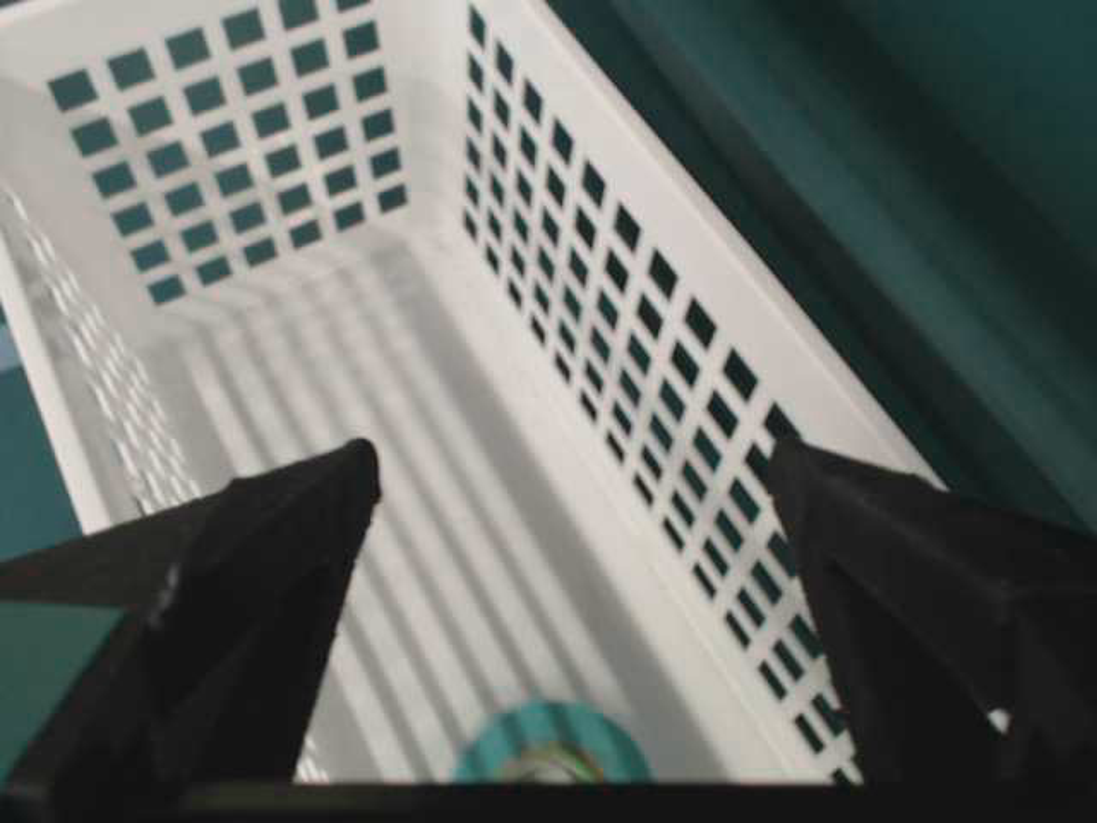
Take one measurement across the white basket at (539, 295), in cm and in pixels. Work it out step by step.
True size ≈ 15.7 cm
Edges: (35, 390), (863, 390)
Size in the image = 863 − 35 = 828 px
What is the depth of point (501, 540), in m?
0.329
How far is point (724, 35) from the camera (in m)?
0.390
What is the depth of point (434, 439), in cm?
34.6
